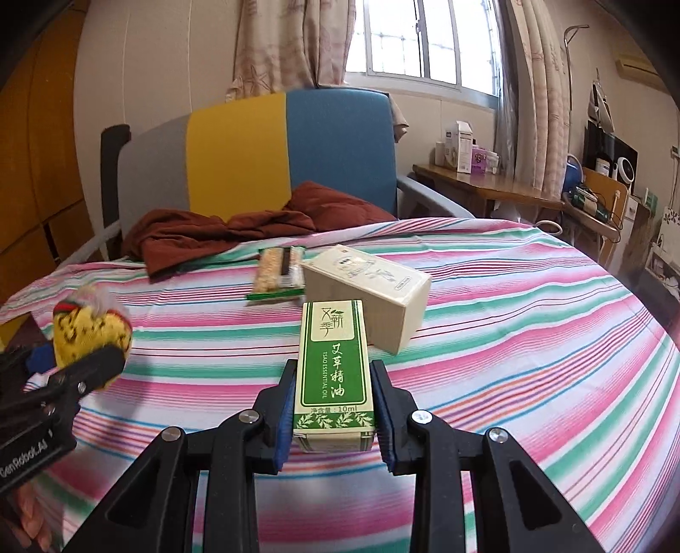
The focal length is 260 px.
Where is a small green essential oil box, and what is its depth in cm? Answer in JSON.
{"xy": [334, 366], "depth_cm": 10.8}
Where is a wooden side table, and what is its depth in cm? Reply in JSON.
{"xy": [489, 187], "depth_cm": 68.9}
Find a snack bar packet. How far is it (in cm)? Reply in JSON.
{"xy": [279, 272], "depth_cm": 26.7}
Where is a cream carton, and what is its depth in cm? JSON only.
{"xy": [374, 294], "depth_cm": 18.3}
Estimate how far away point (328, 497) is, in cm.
10.8
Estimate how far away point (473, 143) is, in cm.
102.6
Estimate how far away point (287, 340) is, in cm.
21.4
